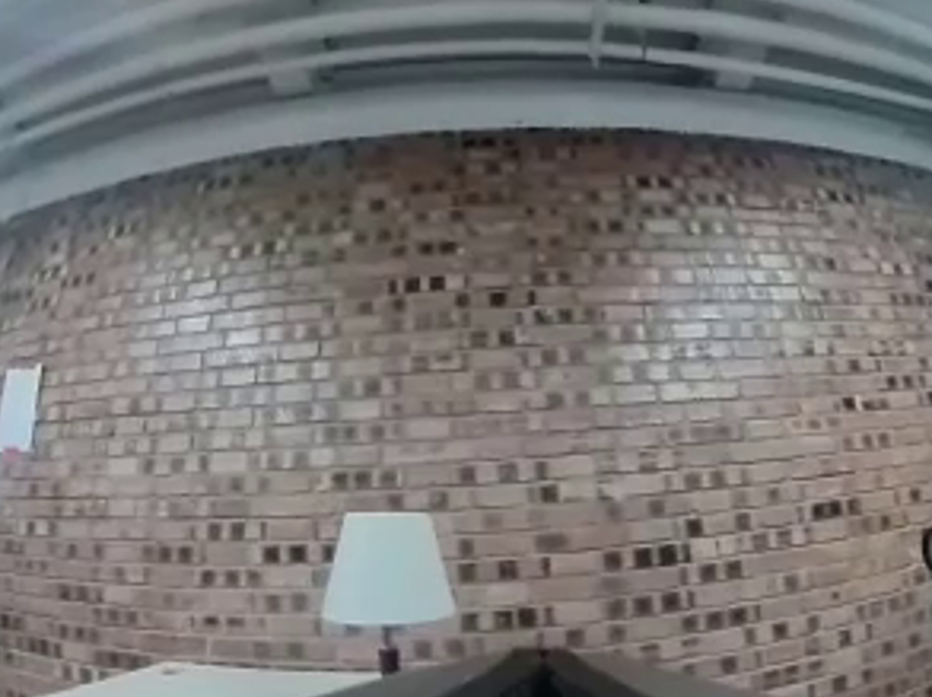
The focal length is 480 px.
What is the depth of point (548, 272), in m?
1.366
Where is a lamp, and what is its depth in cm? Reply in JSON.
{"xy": [386, 577], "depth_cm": 68.6}
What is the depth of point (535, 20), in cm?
122.6
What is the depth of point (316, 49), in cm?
131.6
